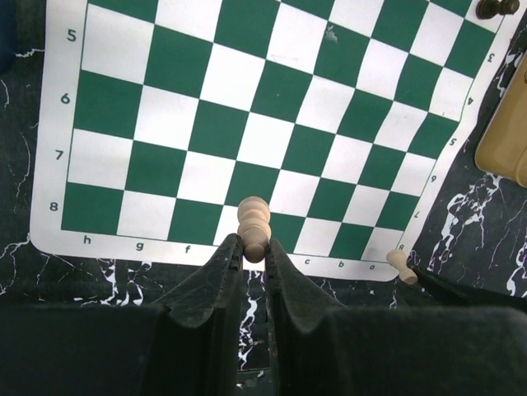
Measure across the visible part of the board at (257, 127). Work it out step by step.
Real size ≈ 33.4 cm
Edge pixels: (40, 111), (461, 143)
Size in pixels = √((461 − 40)² + (143 − 111)²) = 422 px
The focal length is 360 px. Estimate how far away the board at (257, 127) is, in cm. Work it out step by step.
Distance = focal length × real size / size in pixels = 360 × 33.4 / 422 = 28.5 cm
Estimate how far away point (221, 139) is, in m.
0.257
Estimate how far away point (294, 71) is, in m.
0.251
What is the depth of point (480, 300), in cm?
25.3
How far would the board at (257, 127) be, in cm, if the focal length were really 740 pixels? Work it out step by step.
Distance = focal length × real size / size in pixels = 740 × 33.4 / 422 = 58.6 cm
